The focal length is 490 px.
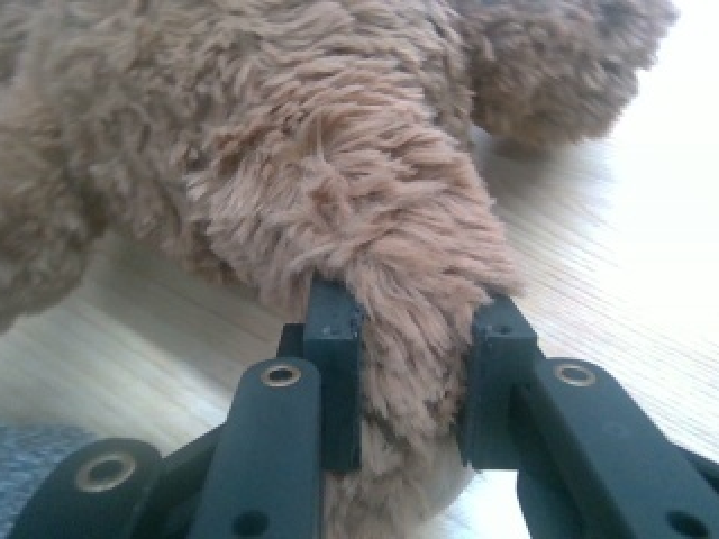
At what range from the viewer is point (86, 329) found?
0.595 feet

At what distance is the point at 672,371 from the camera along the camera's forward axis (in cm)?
15.5

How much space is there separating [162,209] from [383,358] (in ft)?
0.21

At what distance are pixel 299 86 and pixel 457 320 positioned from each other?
0.05 meters

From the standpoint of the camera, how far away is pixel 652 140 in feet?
0.72

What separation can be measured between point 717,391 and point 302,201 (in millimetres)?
144

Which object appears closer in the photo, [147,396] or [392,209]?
[392,209]

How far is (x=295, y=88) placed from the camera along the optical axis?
0.09 meters

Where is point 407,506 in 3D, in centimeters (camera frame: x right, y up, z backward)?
(0.8, -4.2, -8.6)

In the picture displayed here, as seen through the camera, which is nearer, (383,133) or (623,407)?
(623,407)

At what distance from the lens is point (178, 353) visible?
0.565ft

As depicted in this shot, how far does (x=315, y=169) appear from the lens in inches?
3.58

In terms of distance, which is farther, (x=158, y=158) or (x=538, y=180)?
(x=538, y=180)

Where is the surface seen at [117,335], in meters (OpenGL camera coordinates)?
(-0.089, -0.024, -0.178)

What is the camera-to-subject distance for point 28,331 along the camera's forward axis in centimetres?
18.3

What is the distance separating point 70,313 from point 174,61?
0.426ft

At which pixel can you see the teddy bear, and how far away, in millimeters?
(353, 203), 90 millimeters

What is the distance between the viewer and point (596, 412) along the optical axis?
6.3 cm
